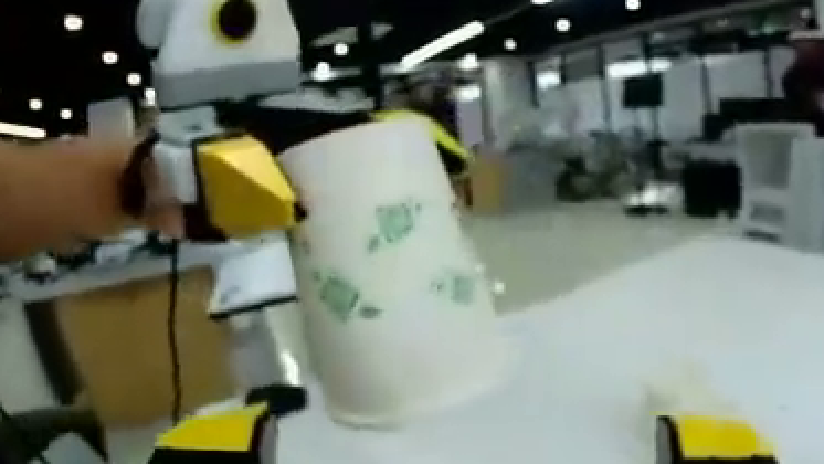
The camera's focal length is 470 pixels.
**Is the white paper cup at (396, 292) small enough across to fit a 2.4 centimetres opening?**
no

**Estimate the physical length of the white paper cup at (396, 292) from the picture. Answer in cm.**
8

